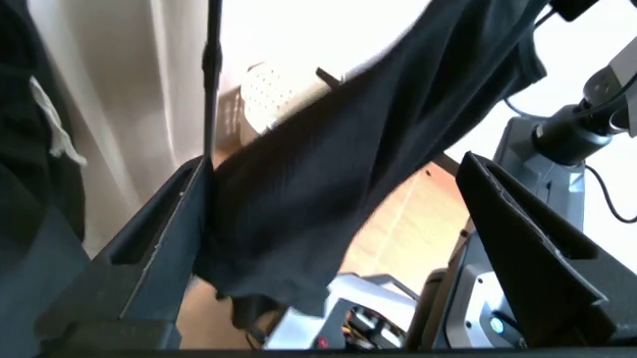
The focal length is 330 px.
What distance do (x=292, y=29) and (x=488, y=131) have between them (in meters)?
0.979

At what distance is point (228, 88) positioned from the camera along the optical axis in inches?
46.96

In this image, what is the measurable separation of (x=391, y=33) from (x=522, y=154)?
3.487 feet

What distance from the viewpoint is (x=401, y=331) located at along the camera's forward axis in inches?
39.88

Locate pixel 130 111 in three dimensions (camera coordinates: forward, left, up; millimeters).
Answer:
(772, 444, 159)

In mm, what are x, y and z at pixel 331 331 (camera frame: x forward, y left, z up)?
(956, -37, -442)

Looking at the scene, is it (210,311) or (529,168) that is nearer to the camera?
(529,168)

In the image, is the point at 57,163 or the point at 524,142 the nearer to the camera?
the point at 57,163

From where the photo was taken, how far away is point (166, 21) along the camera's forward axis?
0.639 m

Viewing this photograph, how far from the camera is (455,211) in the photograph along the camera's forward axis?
166.2 cm

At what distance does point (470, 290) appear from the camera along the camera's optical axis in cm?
42.0

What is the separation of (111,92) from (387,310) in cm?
94.3

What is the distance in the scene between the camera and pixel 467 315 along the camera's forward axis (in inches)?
15.56

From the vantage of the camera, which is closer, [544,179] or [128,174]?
[544,179]

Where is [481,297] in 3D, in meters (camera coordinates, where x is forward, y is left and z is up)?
(0.416, -0.204, -0.148)

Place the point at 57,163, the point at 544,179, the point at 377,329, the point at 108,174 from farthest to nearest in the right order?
the point at 377,329
the point at 108,174
the point at 544,179
the point at 57,163

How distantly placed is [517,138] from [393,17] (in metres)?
1.021

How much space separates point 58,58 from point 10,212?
0.379 metres

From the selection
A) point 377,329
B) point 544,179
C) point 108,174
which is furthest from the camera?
point 377,329

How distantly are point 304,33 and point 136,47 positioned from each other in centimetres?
88.6

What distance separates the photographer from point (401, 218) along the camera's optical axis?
1.552m

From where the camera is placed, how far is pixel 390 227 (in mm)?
1512

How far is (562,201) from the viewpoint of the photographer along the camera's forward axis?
52.9cm
